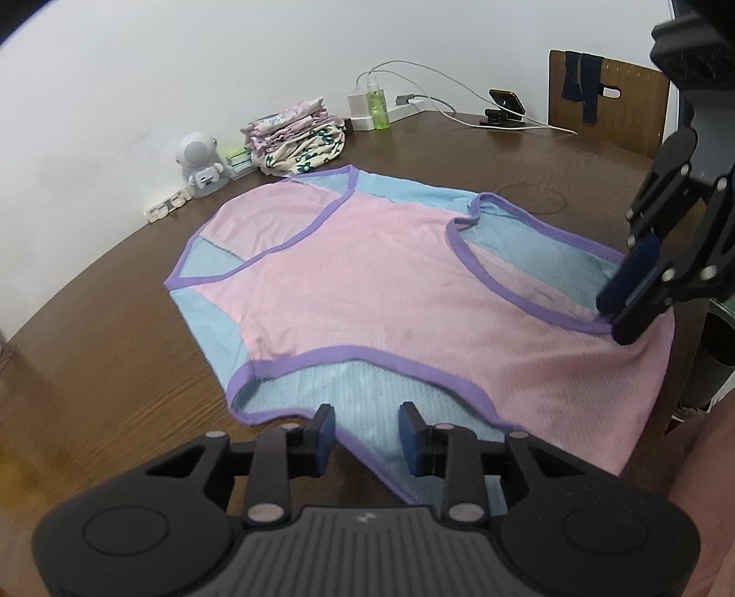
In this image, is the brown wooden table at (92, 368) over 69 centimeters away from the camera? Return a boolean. false
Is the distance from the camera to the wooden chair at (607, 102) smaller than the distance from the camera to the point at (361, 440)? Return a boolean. false
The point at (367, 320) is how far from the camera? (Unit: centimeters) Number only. 23.2
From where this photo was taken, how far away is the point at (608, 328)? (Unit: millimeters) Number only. 174
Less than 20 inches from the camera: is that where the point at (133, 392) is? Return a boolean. true
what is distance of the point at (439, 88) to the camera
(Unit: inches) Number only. 31.2
